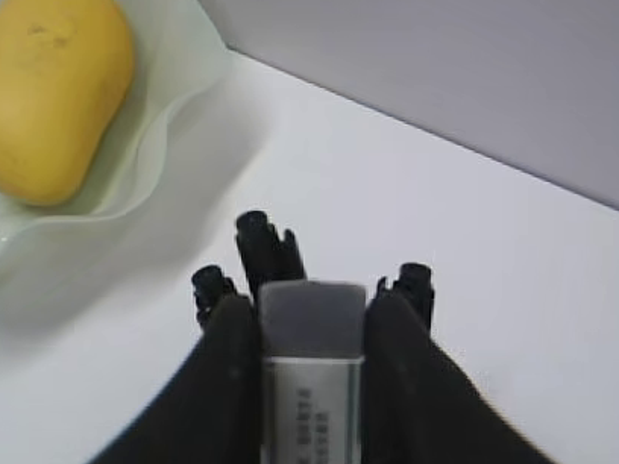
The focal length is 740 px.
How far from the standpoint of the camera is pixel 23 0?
0.347m

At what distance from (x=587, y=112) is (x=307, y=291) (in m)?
0.216

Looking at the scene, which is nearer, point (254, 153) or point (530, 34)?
point (530, 34)

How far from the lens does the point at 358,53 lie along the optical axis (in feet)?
1.120

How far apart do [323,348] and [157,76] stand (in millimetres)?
263

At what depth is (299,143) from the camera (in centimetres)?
33.5

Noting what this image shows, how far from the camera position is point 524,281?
0.956 feet

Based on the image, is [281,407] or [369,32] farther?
[369,32]

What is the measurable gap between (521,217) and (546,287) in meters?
0.033

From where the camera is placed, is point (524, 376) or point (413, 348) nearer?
point (413, 348)

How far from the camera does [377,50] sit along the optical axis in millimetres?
331

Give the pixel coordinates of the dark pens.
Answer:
(267, 246)

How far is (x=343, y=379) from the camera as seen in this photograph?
0.109 metres

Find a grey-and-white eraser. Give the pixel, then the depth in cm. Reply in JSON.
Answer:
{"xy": [313, 445], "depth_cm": 11.3}

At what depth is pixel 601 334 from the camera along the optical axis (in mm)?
278

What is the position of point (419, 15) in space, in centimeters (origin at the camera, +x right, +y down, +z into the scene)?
(4.5, -8.9, 30.2)

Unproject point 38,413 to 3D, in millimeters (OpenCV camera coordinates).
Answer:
(-95, 64, 269)

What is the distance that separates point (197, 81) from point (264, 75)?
46 millimetres

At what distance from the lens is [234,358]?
3.82 inches
